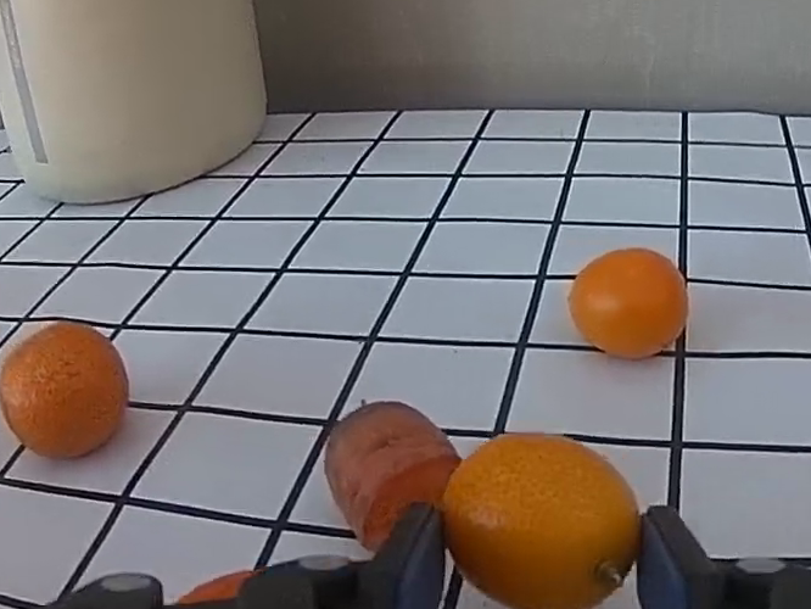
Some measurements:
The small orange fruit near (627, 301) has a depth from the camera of 251 millimeters.
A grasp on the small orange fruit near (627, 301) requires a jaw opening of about 33 millimeters.
